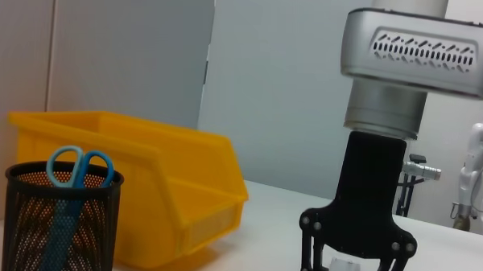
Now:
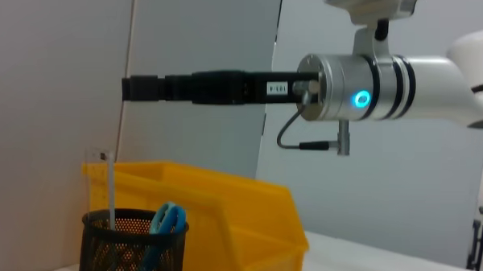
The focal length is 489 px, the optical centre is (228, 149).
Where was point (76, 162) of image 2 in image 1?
[1, 111]
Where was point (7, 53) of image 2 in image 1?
out of view
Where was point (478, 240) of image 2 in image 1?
[408, 185]
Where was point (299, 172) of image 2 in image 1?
[240, 123]
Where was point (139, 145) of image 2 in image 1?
[71, 93]
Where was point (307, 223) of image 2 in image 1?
[248, 173]
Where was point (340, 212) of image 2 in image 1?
[280, 162]
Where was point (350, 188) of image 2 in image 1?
[290, 138]
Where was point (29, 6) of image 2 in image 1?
out of view
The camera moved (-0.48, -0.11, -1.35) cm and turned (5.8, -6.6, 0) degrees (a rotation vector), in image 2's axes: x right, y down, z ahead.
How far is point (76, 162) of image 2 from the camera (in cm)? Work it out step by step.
In image 1: (1, 111)
Lens distortion: small
Without the rotation = (1, 111) rotated by (-5.8, 6.6, 0) degrees = (67, 161)
Disparity in x = 67 − 76 = -9 px, too small to triangulate
Estimated depth ≈ 55.5 cm
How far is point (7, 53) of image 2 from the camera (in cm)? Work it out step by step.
In image 1: out of view, so can't triangulate
Estimated depth ≈ 46.2 cm
